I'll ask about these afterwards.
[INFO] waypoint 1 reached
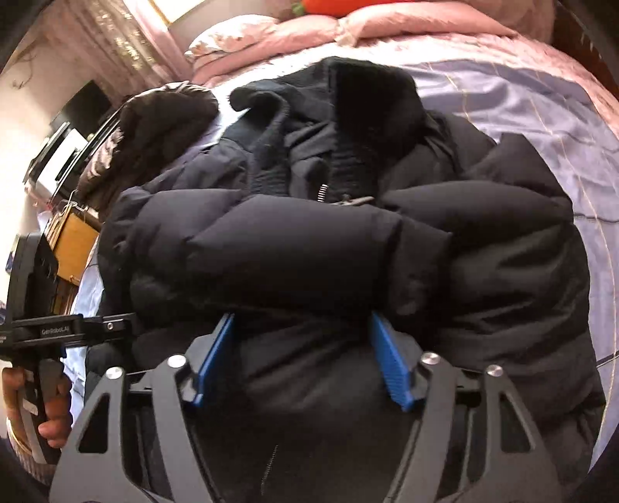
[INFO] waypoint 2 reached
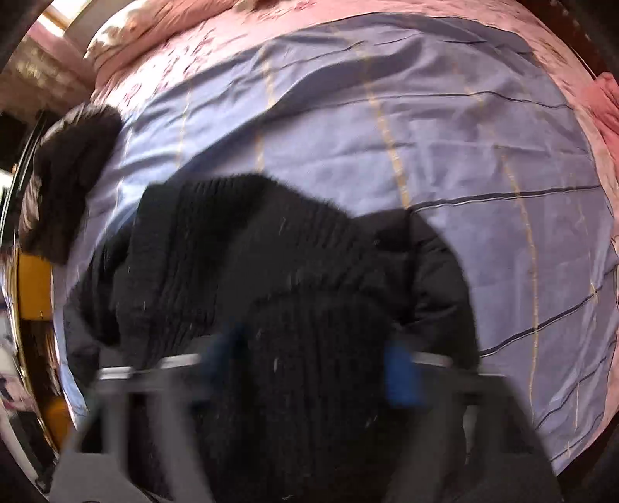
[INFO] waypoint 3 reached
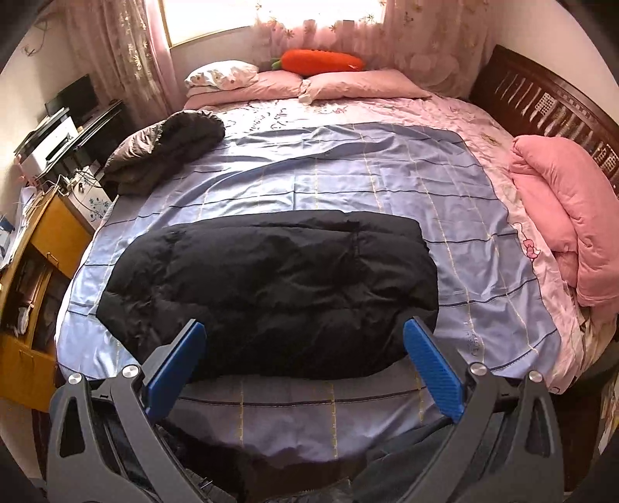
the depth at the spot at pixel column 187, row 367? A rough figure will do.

9 cm.

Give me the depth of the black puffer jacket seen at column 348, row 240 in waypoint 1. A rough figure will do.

11 cm.

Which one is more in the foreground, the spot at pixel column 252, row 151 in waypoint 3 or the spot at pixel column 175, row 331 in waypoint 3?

The spot at pixel column 175, row 331 in waypoint 3.

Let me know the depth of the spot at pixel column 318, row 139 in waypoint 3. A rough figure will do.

77 cm.

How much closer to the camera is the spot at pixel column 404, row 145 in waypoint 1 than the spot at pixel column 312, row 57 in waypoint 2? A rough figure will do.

6 cm.

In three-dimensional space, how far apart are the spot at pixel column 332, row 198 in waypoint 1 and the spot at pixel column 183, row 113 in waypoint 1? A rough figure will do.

45 cm.

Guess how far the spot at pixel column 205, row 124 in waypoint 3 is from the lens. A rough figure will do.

68 cm.

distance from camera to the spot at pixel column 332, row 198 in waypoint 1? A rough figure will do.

19 cm.

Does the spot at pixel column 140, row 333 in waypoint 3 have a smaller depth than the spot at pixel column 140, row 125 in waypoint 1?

Yes.

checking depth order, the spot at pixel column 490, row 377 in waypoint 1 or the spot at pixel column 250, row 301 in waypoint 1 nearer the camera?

The spot at pixel column 490, row 377 in waypoint 1.

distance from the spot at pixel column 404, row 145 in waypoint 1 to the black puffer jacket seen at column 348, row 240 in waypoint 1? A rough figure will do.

15 cm.

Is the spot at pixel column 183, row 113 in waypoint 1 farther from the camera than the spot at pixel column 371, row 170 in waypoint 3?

No.

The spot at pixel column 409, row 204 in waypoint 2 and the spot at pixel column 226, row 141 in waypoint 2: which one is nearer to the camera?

The spot at pixel column 409, row 204 in waypoint 2.

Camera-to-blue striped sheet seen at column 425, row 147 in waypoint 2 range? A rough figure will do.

21 cm.

